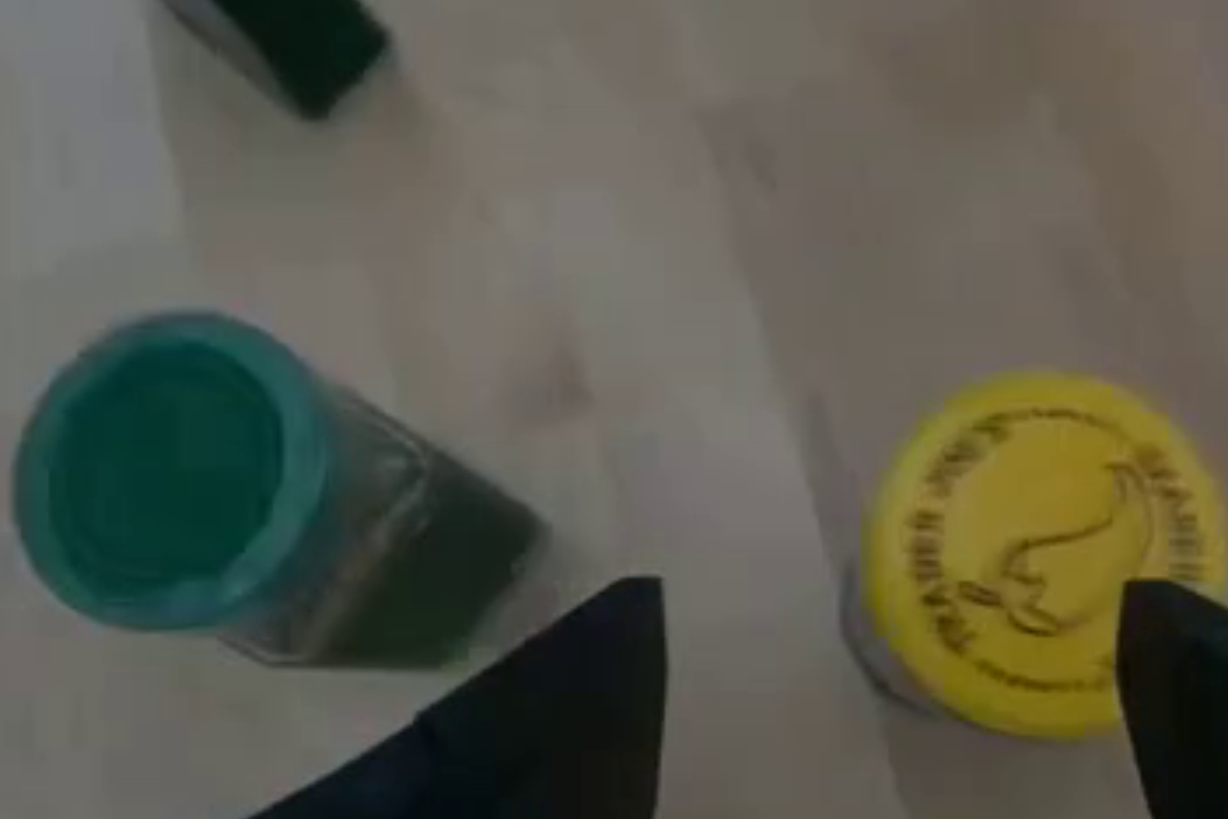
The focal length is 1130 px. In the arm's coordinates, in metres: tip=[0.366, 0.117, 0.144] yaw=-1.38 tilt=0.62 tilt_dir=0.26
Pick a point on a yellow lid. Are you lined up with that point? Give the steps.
Yellow lid: at (1044, 554)
Spot straight below the gripper: (884, 652)
Offset right in the picture ≈ 0.021 m
Offset up in the picture ≈ 0.012 m
Picture right, in the arm's axes = (cos(yaw), sin(yaw)) = (cos(-1.38), sin(-1.38)) = (0.190, -0.982)
Picture up, in the arm's axes = (-sin(yaw), cos(yaw)) = (0.982, 0.190)
Move = offset right × picture right + offset up × picture up = 0.021 × (0.190, -0.982) + 0.012 × (0.982, 0.190) = (0.016, -0.018) m
Target = tip + move = (0.366, 0.117) + (0.016, -0.018) = (0.382, 0.099) m
Length of the move = √(0.016² + (-0.018)²) = 0.024 m
Lined up (within 0.02 m)? 0.024 ≥ 0.02, so no
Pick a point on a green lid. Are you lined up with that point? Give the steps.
Green lid: at (183, 474)
Spot straight below the gripper: (884, 652)
Offset right in the picture ≈ -0.093 m
Offset up in the picture ≈ 0.023 m
Picture right, in the arm's axes = (cos(yaw), sin(yaw)) = (cos(-1.38), sin(-1.38)) = (0.190, -0.982)
Picture up, in the arm's axes = (-sin(yaw), cos(yaw)) = (0.982, 0.190)
Move = offset right × picture right + offset up × picture up = -0.093 × (0.190, -0.982) + 0.023 × (0.982, 0.190) = (0.005, 0.096) m
Target = tip + move = (0.366, 0.117) + (0.005, 0.096) = (0.371, 0.213) m
Length of the move = √(0.005² + 0.096²) = 0.096 m
Lined up (within 0.02 m)? 0.096 ≥ 0.02, so no
